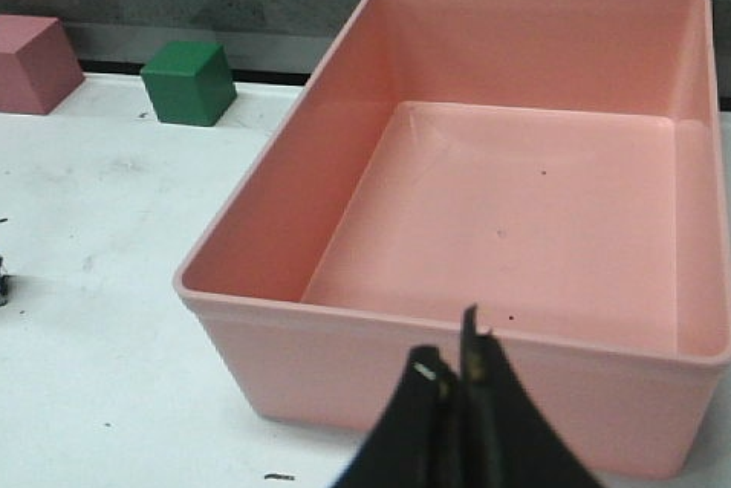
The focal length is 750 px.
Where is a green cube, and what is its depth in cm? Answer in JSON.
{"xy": [188, 81], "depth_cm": 58.8}
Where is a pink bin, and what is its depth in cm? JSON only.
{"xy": [500, 147], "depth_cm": 56.0}
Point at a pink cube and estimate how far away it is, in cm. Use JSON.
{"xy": [22, 66], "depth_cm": 61.5}
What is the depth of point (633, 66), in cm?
55.3
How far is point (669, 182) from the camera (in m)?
0.517
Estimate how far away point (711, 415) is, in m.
0.381
